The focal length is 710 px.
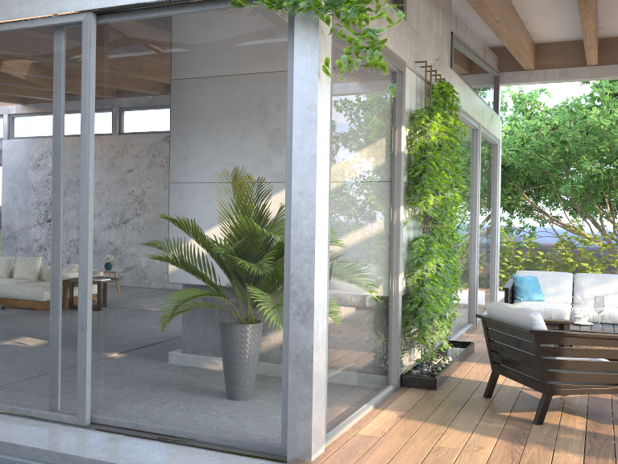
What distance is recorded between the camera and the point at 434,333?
6177mm

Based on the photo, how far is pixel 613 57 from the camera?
1079 centimetres

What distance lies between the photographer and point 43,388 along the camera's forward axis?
478cm

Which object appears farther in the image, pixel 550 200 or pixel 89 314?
pixel 550 200

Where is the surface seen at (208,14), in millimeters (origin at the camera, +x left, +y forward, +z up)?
(622, 4370, 1342)

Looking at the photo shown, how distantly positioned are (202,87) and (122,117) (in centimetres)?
63

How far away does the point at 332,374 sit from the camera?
451 cm

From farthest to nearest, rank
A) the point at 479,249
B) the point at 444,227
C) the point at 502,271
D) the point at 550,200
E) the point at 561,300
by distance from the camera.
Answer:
1. the point at 550,200
2. the point at 502,271
3. the point at 479,249
4. the point at 561,300
5. the point at 444,227

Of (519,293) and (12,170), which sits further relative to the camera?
(519,293)

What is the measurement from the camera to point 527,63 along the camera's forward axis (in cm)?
1044

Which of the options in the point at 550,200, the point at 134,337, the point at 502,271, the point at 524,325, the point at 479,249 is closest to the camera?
the point at 134,337

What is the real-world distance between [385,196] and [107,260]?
2.17 meters

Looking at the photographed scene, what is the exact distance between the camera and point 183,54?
4442 mm

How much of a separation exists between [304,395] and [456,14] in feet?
20.3

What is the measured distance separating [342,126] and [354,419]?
195 cm

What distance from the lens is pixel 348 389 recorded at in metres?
4.82

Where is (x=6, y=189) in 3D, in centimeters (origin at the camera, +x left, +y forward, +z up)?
(212, 489, 30)

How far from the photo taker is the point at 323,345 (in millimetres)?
4186

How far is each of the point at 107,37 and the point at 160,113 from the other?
68 cm

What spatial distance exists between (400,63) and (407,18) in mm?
500

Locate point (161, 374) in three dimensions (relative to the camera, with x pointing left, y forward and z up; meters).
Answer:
(0.94, 4.52, -0.91)

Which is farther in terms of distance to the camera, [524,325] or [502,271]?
[502,271]

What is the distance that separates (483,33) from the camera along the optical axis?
1016 cm
